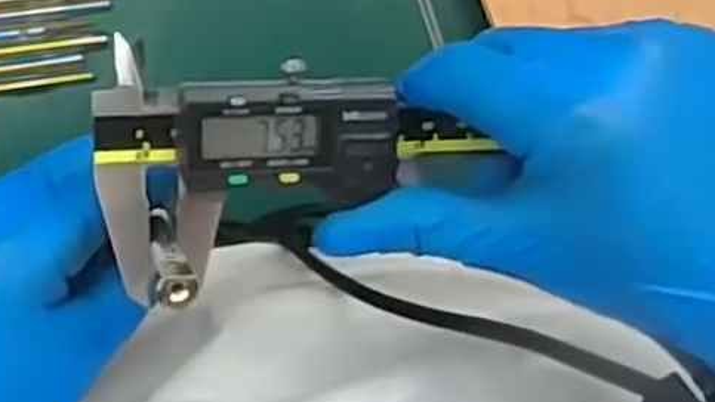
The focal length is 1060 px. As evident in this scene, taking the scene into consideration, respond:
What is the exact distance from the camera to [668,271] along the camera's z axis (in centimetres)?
26.6

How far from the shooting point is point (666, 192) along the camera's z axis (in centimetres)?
26.0

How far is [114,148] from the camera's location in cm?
27.5

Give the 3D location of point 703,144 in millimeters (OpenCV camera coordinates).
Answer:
(87, -15, 269)

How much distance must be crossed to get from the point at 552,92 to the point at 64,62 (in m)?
0.38

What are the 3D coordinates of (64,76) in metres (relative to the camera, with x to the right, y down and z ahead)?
(-0.161, -0.068, 0.570)

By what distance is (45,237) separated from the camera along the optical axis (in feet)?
0.93

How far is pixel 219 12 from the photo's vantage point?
1.933 ft

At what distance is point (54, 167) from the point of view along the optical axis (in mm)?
307

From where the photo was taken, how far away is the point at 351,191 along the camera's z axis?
0.28 m

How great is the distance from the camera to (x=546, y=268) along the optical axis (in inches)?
10.88

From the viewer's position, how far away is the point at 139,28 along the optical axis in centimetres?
57.7

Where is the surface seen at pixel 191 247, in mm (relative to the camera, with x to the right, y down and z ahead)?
(-45, 12, 284)

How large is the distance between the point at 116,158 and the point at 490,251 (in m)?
0.10

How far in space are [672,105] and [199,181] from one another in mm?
122
